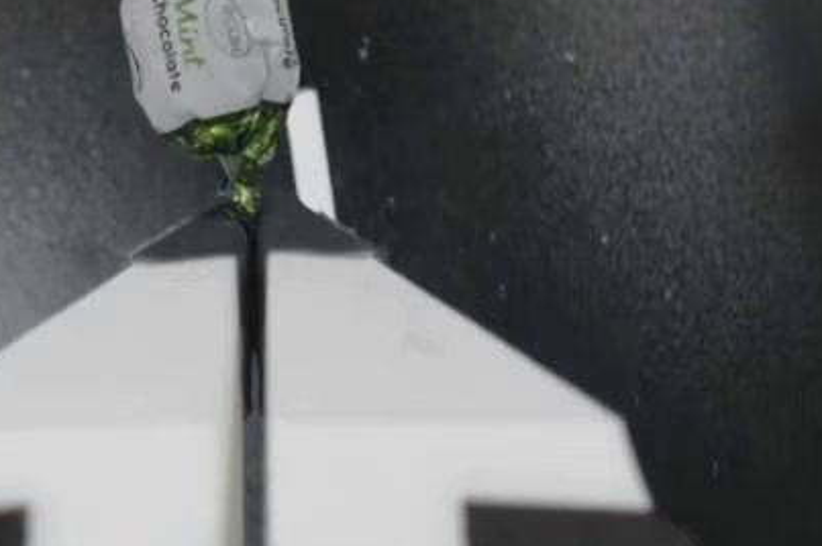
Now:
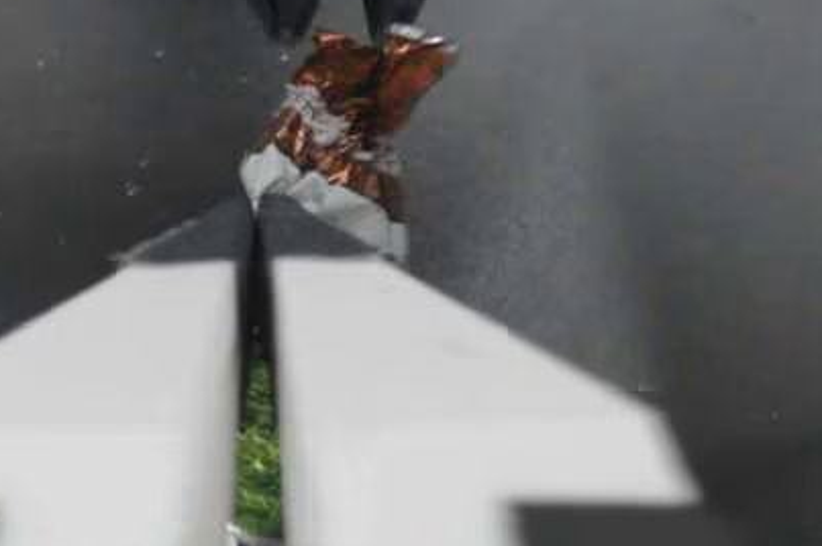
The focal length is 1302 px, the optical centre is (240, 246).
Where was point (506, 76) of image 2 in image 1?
out of view
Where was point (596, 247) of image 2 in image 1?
out of view
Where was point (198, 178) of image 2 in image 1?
out of view
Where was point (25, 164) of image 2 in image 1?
out of view
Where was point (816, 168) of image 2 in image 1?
out of view
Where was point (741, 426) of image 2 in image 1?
out of view
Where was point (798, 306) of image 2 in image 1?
out of view
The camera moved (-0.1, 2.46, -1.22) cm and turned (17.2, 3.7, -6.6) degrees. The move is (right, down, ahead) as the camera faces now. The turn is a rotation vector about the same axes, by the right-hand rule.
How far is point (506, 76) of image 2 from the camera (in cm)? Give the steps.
Same point in image 1: out of view, so can't triangulate
Depth: about 44.0 cm
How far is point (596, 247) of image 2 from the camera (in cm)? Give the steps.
Same point in image 1: out of view, so can't triangulate
Depth: about 39.8 cm
